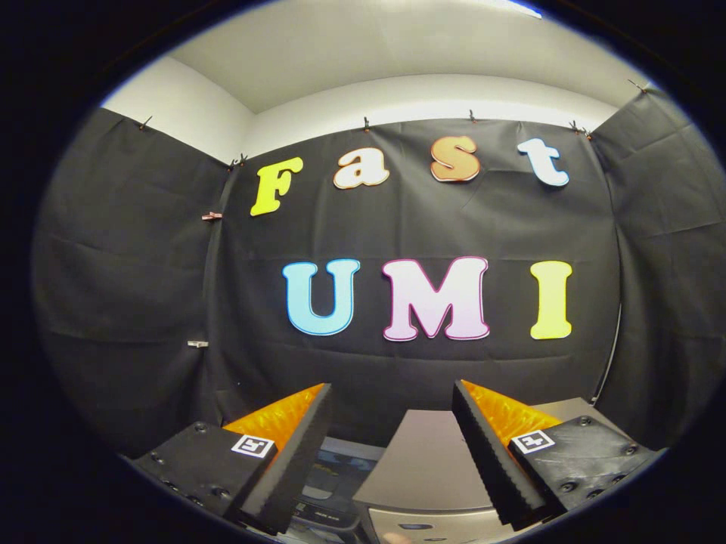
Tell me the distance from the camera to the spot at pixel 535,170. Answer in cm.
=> 72.0 centimeters from the camera.
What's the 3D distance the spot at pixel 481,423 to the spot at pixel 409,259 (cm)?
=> They're about 75.4 centimeters apart.
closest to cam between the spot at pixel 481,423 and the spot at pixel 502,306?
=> The spot at pixel 481,423 is closer.
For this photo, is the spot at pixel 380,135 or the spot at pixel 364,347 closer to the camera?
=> Should be the spot at pixel 364,347.
